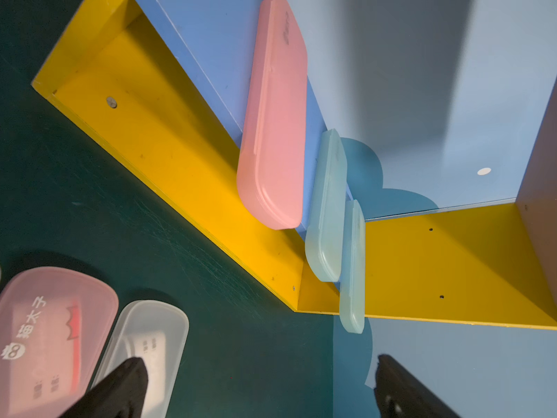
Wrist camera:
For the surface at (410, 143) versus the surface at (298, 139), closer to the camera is the surface at (298, 139).
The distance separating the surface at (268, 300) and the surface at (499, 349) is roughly 60 centimetres.
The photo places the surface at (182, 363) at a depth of 26 centimetres.
